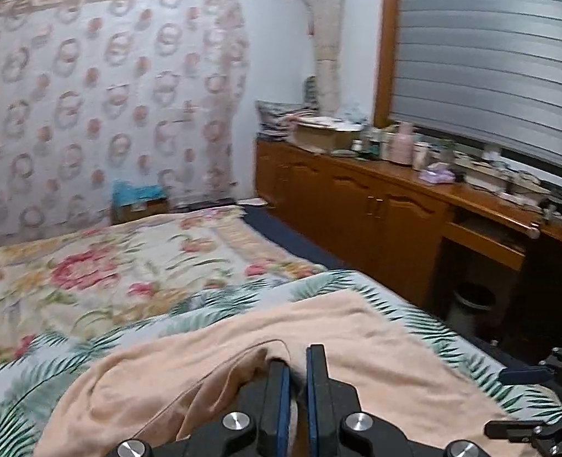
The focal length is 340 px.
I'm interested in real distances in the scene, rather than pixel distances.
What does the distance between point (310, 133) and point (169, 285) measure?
1.239 metres

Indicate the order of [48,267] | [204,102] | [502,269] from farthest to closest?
[204,102] > [502,269] > [48,267]

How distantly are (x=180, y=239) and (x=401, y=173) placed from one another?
3.369 feet

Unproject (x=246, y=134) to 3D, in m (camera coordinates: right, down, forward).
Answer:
(-0.232, -0.637, 2.244)

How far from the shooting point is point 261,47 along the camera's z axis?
2.066m

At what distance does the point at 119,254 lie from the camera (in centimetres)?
113.0

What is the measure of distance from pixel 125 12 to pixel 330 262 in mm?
1775

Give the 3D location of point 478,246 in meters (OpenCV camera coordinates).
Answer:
(0.756, 0.050, 1.153)

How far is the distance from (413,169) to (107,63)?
5.783 feet

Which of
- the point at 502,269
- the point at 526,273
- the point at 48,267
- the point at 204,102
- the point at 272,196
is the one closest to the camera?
the point at 526,273

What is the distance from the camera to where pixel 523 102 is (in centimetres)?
124.0

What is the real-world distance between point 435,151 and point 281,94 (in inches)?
46.55

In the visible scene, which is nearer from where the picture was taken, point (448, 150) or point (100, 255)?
point (100, 255)

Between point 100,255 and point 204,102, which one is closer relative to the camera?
point 100,255

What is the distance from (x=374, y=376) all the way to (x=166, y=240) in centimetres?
106.9

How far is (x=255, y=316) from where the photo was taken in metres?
0.415

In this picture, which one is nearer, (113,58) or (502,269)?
(502,269)

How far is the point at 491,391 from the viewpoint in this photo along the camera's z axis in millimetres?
303

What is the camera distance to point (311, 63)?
2.291 metres

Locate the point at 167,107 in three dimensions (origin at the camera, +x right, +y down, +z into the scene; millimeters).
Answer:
(-674, -733, 1882)

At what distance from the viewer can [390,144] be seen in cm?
174.5

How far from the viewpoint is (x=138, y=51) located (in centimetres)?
166.2

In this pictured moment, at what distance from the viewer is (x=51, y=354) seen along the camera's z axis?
0.315 meters
